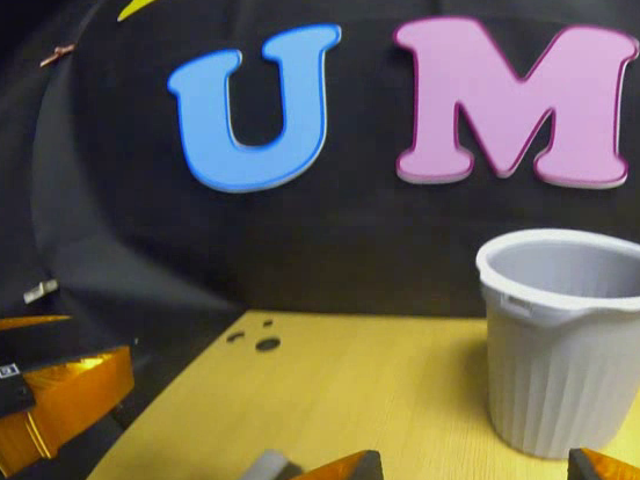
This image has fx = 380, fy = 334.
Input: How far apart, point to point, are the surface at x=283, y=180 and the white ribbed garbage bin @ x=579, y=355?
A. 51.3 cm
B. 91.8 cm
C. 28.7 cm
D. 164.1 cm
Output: A
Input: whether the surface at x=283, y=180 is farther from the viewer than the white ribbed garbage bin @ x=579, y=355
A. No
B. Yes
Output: B
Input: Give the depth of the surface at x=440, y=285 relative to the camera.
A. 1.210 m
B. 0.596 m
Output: B
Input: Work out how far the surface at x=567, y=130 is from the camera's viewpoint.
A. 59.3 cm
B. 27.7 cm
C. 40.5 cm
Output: C
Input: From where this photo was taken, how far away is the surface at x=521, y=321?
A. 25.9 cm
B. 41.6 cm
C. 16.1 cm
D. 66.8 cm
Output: A
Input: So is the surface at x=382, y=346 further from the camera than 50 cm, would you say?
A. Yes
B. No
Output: A
